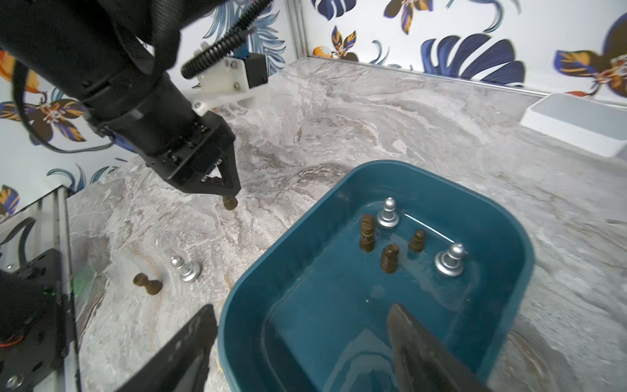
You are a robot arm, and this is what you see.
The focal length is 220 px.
How much more forward travel do the fingers need to be level with the small white box @ (547,115)?

It's 0.267 m.

How much more forward travel do the fingers need to be level with the silver pawn @ (188,268)?

It's 0.140 m.

Is the silver pawn @ (188,268) on the left or right of the gripper as seen in the photo?

My answer: left.

what in-plane offset gets the end effector aligned with the small white box @ (547,115) in the wrist cam view

Adjust 0.348 m to the right and 0.039 m up.

